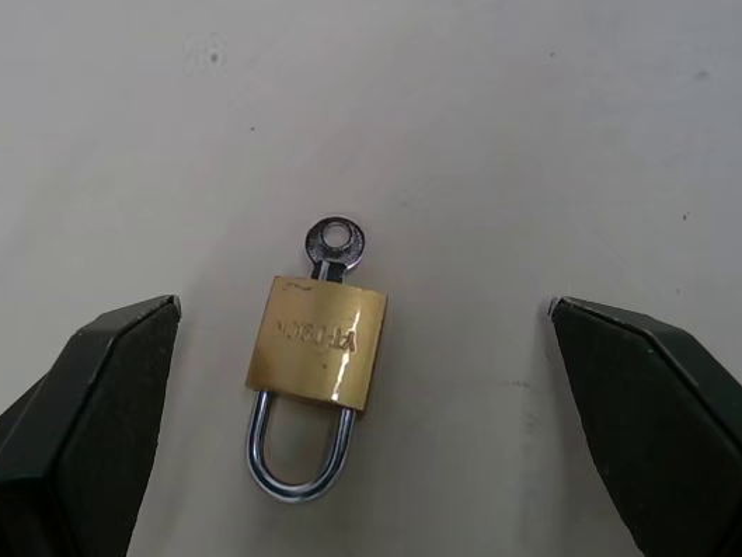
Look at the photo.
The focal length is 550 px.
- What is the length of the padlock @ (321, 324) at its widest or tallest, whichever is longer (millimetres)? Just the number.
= 56
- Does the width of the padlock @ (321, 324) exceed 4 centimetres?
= No.
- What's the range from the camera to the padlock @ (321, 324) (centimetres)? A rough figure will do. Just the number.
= 10
